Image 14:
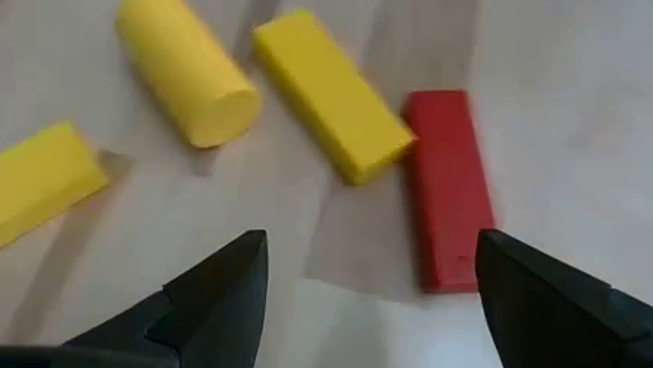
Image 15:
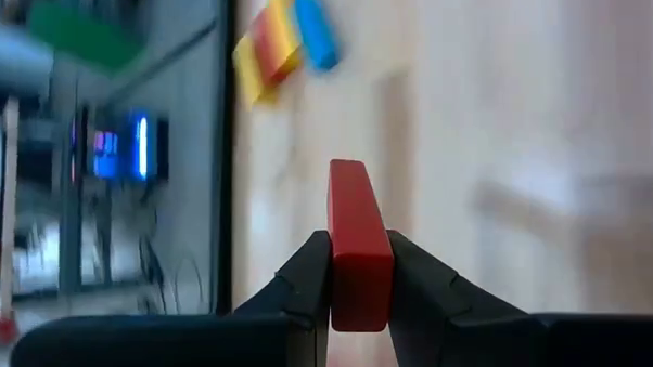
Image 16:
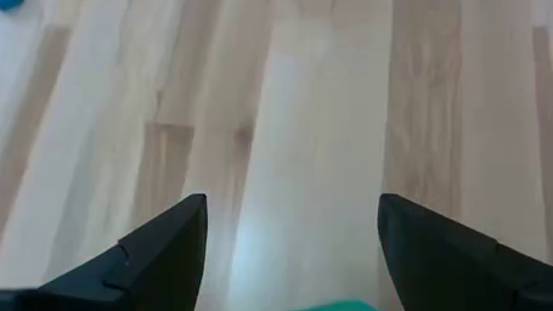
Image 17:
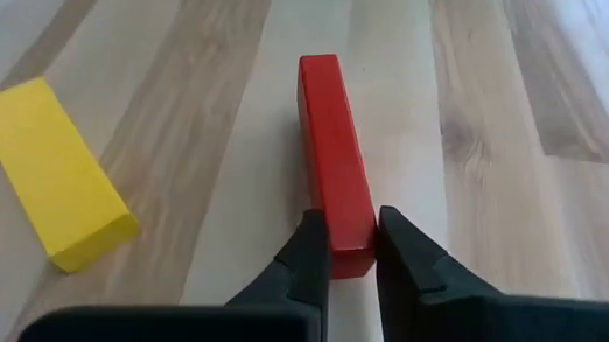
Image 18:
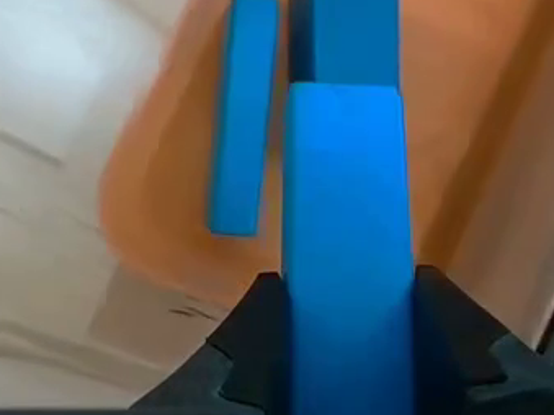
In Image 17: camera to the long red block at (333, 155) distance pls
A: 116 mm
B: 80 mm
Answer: A: 116 mm
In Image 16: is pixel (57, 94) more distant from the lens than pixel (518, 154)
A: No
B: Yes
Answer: B: Yes
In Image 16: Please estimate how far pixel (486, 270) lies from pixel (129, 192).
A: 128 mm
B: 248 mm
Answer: B: 248 mm
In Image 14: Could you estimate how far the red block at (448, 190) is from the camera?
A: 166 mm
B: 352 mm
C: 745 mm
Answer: A: 166 mm
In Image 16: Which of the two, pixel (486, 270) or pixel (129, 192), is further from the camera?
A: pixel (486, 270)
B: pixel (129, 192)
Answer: B: pixel (129, 192)
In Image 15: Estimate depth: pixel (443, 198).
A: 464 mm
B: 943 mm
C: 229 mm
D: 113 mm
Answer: C: 229 mm
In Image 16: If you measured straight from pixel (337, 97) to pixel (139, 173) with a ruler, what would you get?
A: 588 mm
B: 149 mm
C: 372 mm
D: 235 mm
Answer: B: 149 mm
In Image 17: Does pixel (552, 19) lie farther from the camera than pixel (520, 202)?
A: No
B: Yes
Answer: B: Yes
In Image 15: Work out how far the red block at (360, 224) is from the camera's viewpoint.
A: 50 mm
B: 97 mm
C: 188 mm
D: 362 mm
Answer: B: 97 mm
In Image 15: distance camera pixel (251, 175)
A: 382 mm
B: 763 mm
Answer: A: 382 mm
